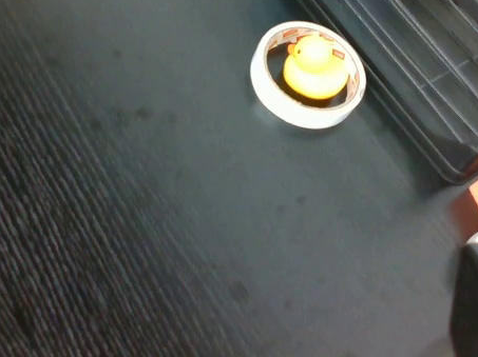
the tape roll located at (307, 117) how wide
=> 9 centimetres
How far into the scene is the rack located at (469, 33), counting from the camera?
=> 60 centimetres
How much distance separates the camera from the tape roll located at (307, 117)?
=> 49 centimetres
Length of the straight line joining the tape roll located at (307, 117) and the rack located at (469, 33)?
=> 21 centimetres
